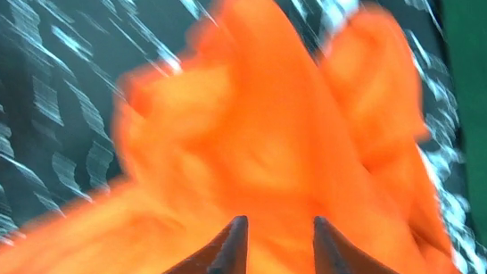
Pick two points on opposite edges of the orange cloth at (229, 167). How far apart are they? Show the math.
Actual size ≈ 30.0 cm
Opposite edges: (26, 231), (420, 108)
Apparent size = √((420 − 26)² + (231 − 108)²) = 413 px
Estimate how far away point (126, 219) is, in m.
0.254
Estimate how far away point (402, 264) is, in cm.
19.8
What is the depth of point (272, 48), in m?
0.213
